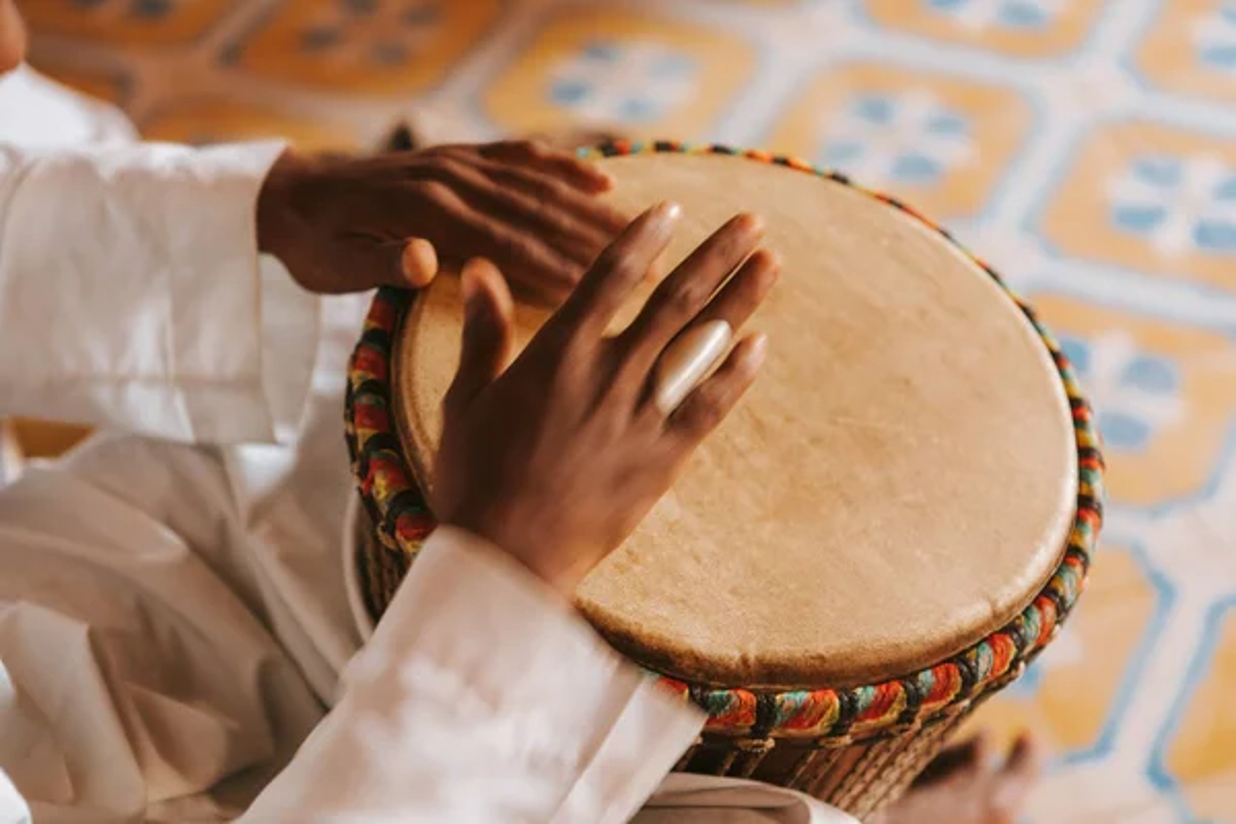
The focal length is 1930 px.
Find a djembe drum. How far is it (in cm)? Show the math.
Pixel: (806, 485)
Endpoints: (367, 336), (1084, 577)
Apparent size = √((1084 − 367)² + (577 − 336)²) = 756 px
Physical size ≈ 32.0 cm
Depth = focal length × physical size ÷ apparent size = 1930 × 32.0 ÷ 756 = 81.7 cm
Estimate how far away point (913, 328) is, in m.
0.88
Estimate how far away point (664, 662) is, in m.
0.76
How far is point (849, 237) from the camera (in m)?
0.92
